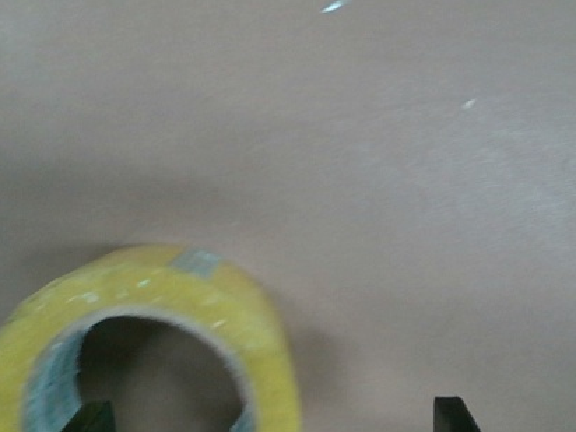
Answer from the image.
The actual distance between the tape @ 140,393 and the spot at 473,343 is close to 13.9 centimeters.
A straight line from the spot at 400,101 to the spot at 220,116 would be 7.2 centimeters long.
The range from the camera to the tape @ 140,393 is 22.3 centimeters.
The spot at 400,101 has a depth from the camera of 21.3 centimeters.
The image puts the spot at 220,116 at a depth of 21.3 centimeters.
